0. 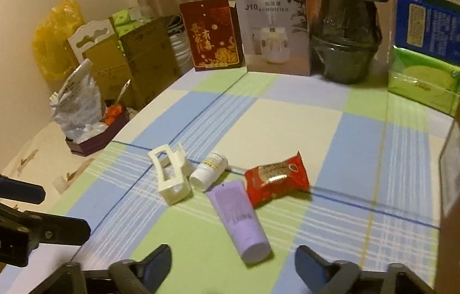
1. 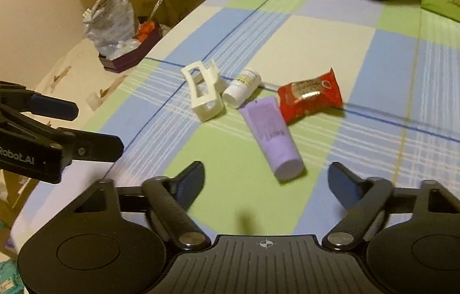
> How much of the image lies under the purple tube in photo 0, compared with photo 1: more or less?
Less
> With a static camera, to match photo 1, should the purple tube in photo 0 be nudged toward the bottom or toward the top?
Toward the top
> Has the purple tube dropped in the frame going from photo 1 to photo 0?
Yes
